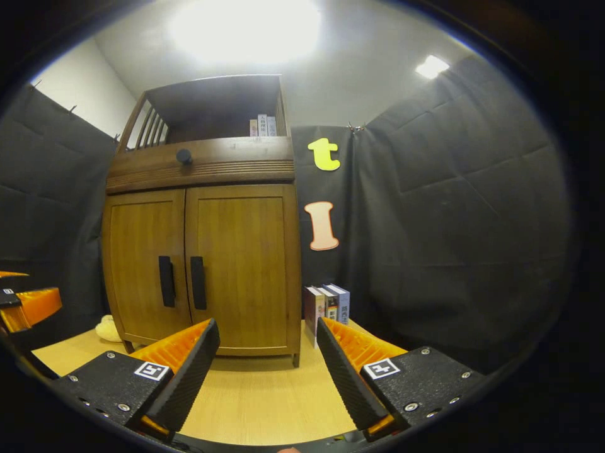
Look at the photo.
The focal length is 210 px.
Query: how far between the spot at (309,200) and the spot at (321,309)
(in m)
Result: 0.719 meters.
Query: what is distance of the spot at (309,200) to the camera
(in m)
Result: 1.132 meters.
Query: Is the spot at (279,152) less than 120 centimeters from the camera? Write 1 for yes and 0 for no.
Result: 1
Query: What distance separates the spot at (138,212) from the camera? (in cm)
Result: 39.9 centimeters.
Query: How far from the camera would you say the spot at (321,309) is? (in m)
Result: 0.577 meters.
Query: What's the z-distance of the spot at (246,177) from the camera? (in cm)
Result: 46.5 centimeters.
